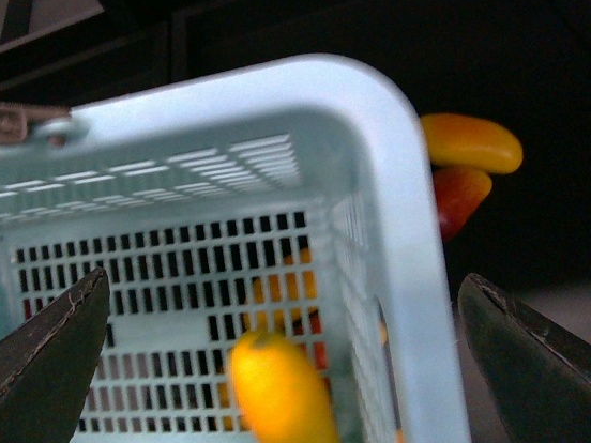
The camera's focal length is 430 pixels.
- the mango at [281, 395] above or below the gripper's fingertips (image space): below
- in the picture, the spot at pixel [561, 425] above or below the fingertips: below
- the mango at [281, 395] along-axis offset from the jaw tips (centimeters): 10.7
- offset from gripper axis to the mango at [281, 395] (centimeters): right by 1.4 / down by 19.8
